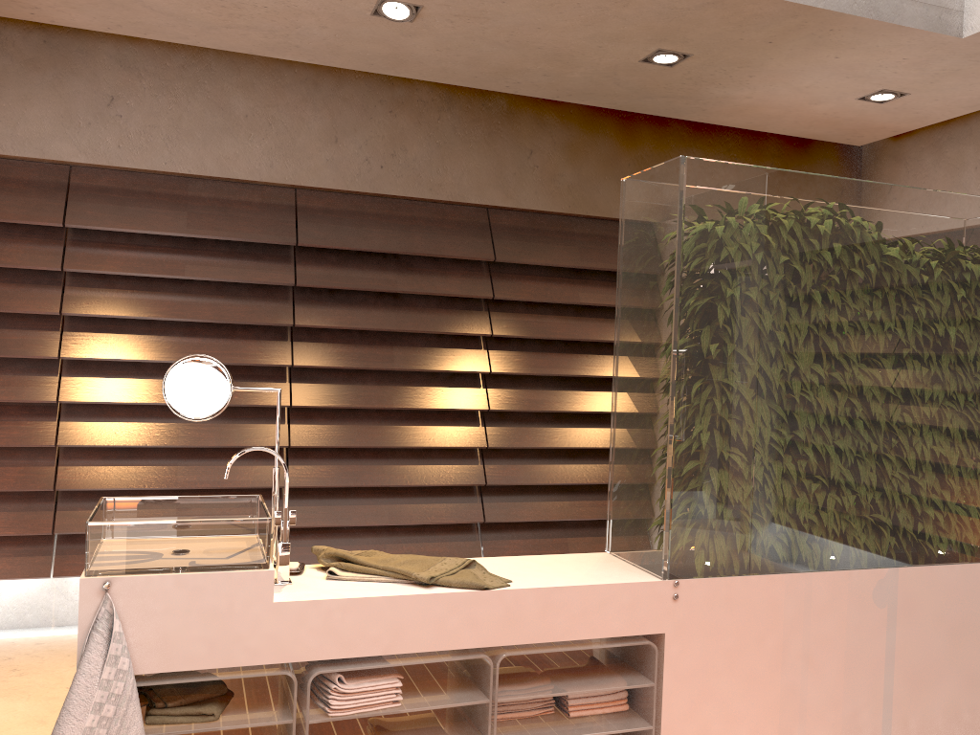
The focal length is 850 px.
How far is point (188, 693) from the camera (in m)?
2.122
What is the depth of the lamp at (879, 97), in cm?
392.7
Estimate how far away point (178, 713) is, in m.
2.100
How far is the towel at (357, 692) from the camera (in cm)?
222.3
